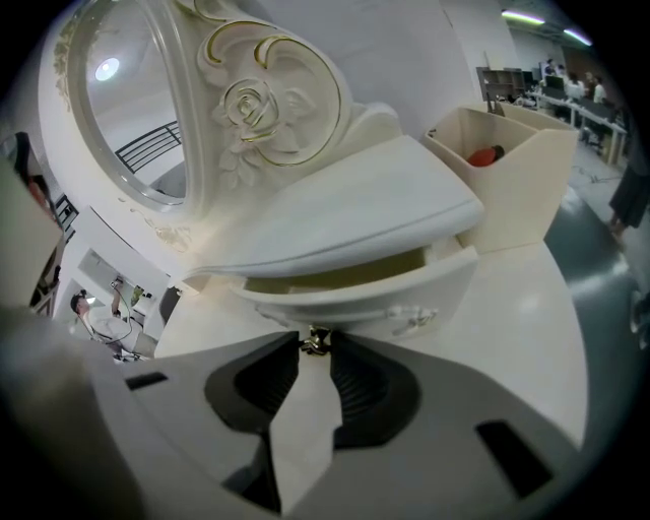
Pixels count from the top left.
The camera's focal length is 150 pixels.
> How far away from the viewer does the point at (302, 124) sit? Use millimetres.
131 mm or so.
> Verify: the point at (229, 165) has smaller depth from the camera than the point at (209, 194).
yes
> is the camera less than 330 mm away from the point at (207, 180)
yes
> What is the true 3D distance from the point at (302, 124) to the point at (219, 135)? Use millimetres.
They're about 112 mm apart.
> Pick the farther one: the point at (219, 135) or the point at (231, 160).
The point at (231, 160) is the more distant one.
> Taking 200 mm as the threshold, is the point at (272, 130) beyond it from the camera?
no
